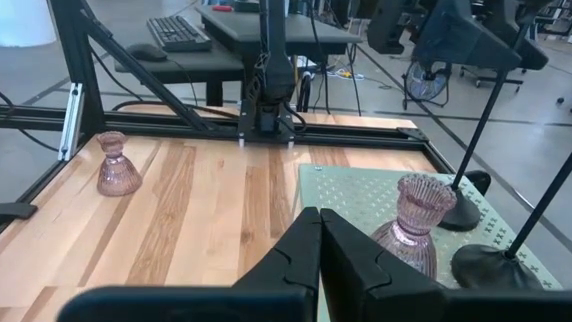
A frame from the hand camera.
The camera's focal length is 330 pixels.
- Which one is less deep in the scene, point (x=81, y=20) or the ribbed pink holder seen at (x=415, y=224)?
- Of the ribbed pink holder seen at (x=415, y=224) and point (x=81, y=20), the one nearer the lens is the ribbed pink holder seen at (x=415, y=224).
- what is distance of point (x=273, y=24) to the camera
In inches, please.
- Point (x=273, y=24) has a depth from the camera of 23.7 in.
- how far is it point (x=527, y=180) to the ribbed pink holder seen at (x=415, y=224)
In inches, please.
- Point (x=527, y=180) and the ribbed pink holder seen at (x=415, y=224) sit about 114.6 in from each other.
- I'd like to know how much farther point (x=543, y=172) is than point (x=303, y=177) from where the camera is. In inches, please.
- Point (x=543, y=172) is more remote from the camera than point (x=303, y=177) by 89.2 in.
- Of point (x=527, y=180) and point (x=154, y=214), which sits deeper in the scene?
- Of point (x=527, y=180) and point (x=154, y=214), the one farther from the camera is point (x=527, y=180).
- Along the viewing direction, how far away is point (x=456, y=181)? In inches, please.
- Along the camera's viewing axis, point (x=456, y=181) is 13.6 in out.
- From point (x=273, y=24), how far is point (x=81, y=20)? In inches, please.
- Straight-line distance, point (x=273, y=24) to point (x=81, y=20): 13.5 in.
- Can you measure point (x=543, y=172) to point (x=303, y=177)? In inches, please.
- The segment joining point (x=543, y=172) and point (x=303, y=177) has a length of 121.6 in.
